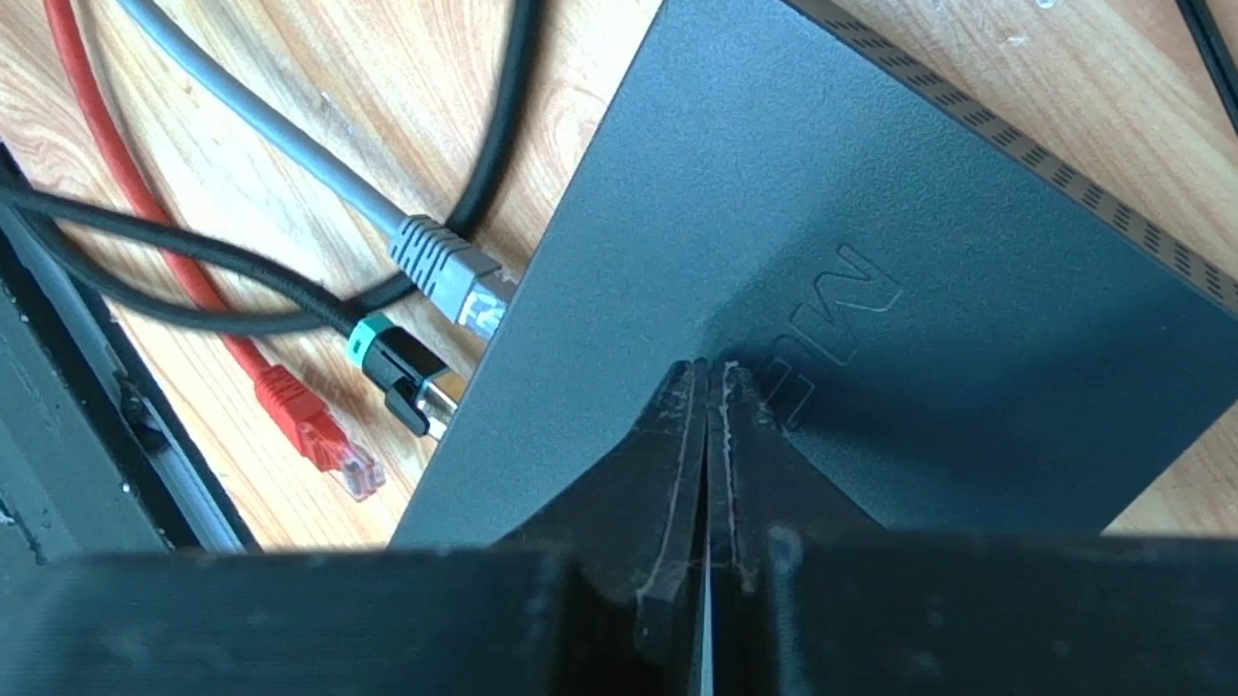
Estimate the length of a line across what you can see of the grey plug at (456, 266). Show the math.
Actual size ≈ 1.4 cm
Edge pixels: (431, 302), (472, 246)
Size in the image = √((472 - 431)² + (302 - 246)²) = 69 px
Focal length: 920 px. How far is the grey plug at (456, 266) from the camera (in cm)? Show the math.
Depth = focal length × actual size / size in the image = 920 × 1.4 / 69 = 18.7 cm
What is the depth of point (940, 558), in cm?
3.4
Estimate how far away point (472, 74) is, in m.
0.19
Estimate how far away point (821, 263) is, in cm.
13.9
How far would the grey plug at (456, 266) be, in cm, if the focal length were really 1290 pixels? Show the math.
Depth = focal length × actual size / size in the image = 1290 × 1.4 / 69 = 26.2 cm
